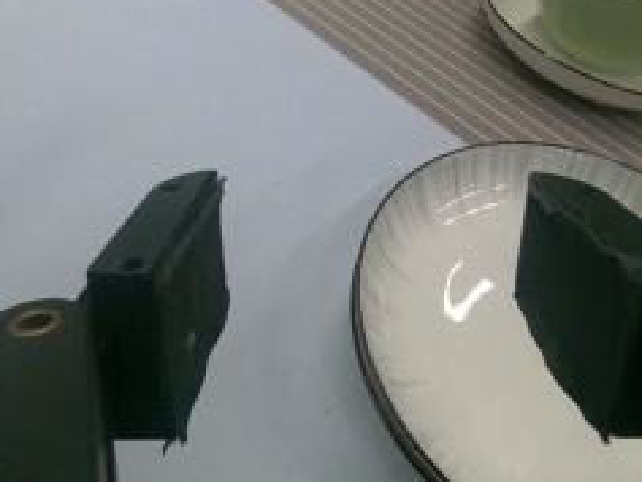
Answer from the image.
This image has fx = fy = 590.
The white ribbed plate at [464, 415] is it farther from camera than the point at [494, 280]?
no
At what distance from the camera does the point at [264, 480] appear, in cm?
21.0 cm
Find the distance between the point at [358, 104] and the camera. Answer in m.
0.337 m
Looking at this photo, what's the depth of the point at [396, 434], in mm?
186 mm
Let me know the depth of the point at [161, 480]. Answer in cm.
20.6 cm
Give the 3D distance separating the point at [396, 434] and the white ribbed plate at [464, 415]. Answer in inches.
1.7 in
